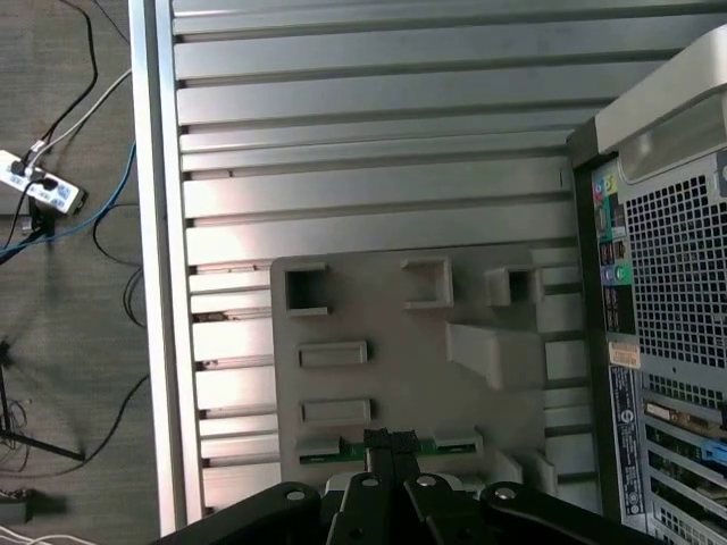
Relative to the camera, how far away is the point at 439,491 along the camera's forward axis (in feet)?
0.358

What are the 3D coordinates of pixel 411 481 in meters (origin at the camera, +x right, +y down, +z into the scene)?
(0.013, 0.052, 0.116)

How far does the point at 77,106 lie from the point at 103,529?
113.7 cm

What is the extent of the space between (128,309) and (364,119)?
103.7cm

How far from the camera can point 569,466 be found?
0.374 meters

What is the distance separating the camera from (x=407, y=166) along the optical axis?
0.380 m

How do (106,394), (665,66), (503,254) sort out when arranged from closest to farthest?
(665,66) < (503,254) < (106,394)

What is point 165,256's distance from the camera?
37.7 cm

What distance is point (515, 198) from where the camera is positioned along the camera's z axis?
38.4 centimetres

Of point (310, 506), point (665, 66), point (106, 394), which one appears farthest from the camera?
point (106, 394)

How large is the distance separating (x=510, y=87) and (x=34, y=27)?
142.8cm

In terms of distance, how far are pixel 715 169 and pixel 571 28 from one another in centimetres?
21.6

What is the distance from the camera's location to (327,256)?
1.215ft

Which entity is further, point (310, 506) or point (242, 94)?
point (242, 94)

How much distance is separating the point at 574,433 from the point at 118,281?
116.4 cm

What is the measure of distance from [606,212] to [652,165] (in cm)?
6.1

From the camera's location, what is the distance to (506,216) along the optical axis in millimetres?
380

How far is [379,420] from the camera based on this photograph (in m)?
0.363

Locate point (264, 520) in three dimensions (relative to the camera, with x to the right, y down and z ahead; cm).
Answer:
(-2.1, 5.1, 9.5)

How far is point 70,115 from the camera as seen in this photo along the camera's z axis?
47.72 inches

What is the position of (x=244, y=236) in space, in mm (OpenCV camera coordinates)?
(-97, -35, 375)

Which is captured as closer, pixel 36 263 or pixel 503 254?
pixel 503 254

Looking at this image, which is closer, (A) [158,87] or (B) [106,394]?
(A) [158,87]
